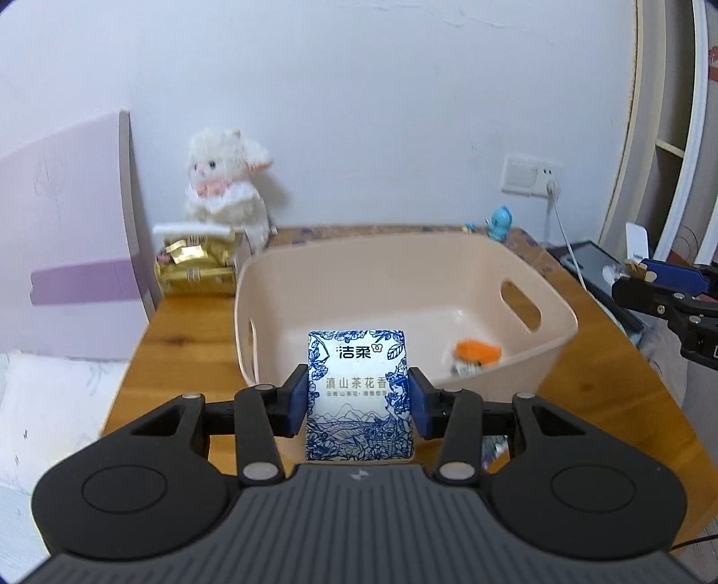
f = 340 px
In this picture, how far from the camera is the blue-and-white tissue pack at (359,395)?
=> about 5.4 in
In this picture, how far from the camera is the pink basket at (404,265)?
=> about 15.9 in
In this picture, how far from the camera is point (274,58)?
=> about 19.0 in
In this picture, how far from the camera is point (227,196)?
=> about 19.6 in
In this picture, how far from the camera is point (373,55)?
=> about 19.8 in
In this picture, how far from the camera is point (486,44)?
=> about 19.7 in
